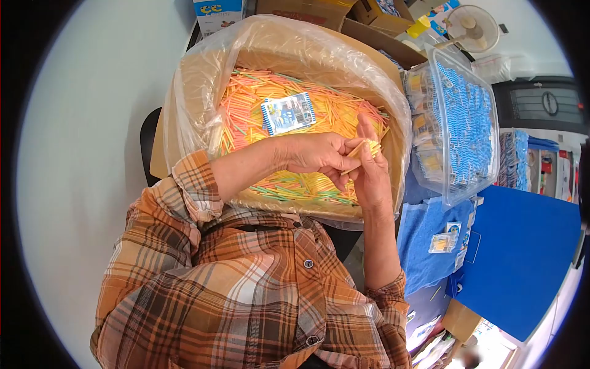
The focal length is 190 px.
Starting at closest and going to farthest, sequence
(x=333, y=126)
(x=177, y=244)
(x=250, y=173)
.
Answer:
(x=177, y=244), (x=250, y=173), (x=333, y=126)

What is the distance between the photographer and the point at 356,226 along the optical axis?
40.7 centimetres

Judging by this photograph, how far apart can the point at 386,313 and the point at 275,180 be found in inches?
12.57

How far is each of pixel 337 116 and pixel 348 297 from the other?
0.362 m

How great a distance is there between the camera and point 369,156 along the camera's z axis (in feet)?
0.878

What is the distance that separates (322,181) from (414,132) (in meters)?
0.250

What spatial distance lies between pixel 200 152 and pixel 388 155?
0.381 meters

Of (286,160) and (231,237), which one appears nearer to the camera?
(231,237)

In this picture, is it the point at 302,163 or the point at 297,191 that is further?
the point at 297,191

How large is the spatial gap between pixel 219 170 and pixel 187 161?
4.9 centimetres

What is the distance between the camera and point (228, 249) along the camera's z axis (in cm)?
20.0

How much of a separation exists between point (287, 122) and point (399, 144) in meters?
0.245

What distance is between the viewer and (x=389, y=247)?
0.307 m

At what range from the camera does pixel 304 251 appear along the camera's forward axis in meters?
0.237

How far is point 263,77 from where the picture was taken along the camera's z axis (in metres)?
0.329

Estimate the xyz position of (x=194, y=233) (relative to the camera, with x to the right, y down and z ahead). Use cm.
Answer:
(-14.4, 6.0, 20.6)

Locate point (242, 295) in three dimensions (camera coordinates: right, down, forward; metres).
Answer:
(-0.063, 0.105, 0.154)

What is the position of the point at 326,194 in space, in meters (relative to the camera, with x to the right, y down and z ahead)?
(0.041, 0.017, 0.399)

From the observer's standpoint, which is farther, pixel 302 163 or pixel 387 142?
pixel 387 142

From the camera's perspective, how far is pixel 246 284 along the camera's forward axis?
0.547 ft

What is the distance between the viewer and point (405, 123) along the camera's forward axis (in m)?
0.343

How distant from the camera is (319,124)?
1.289ft

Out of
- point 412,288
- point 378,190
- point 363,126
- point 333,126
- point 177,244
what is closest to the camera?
point 177,244
